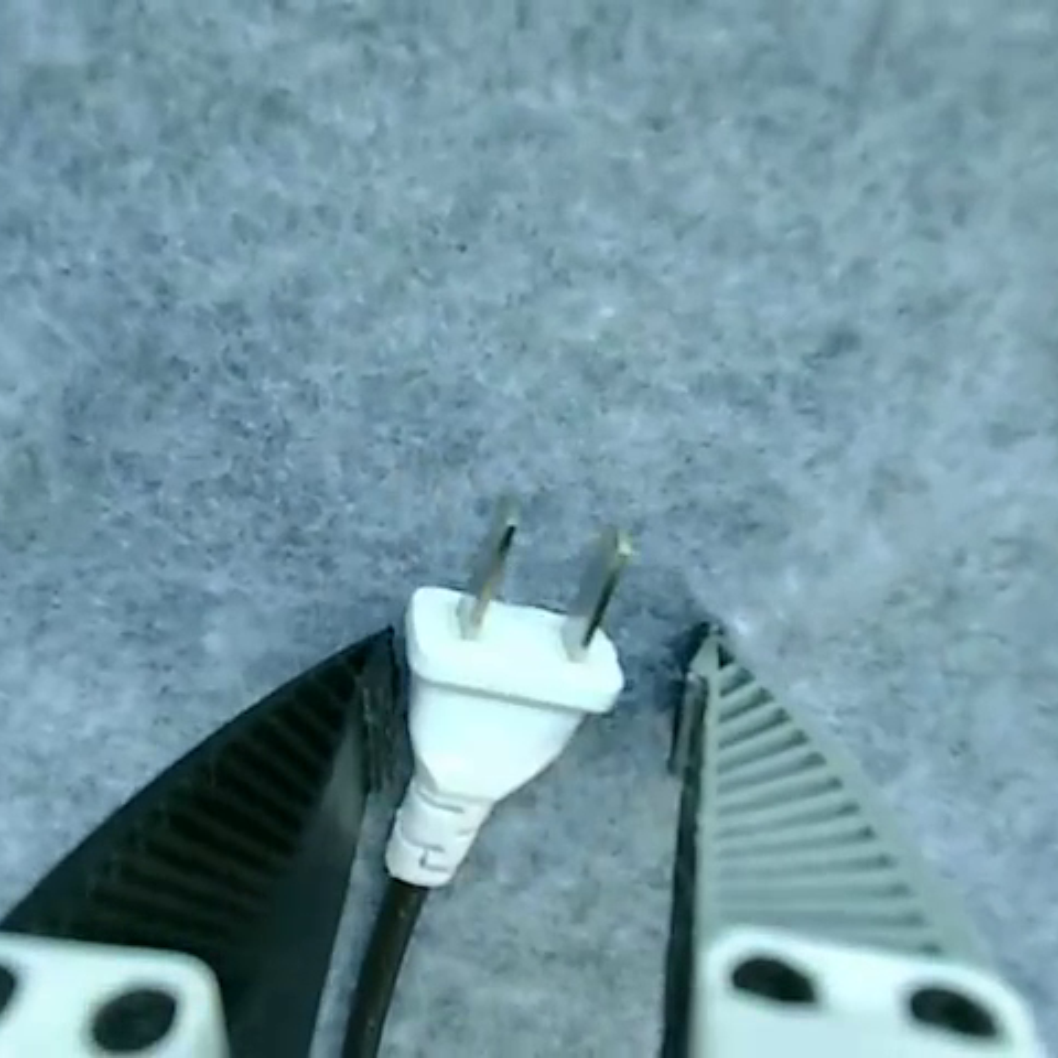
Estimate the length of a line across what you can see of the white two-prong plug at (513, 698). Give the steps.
Actual size ≈ 2.2 cm
Edge pixels: (411, 690), (609, 707)
Apparent size = √((609 - 411)² + (707 - 690)²) = 199 px
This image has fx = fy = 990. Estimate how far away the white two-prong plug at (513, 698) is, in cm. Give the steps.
Depth = focal length × actual size / apparent size = 990 × 2.2 / 199 = 10.9 cm
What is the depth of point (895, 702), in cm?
12.1
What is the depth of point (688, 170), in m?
0.099
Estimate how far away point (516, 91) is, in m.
0.097
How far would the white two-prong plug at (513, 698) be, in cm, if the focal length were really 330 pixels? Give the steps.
Depth = focal length × actual size / apparent size = 330 × 2.2 / 199 = 3.6 cm
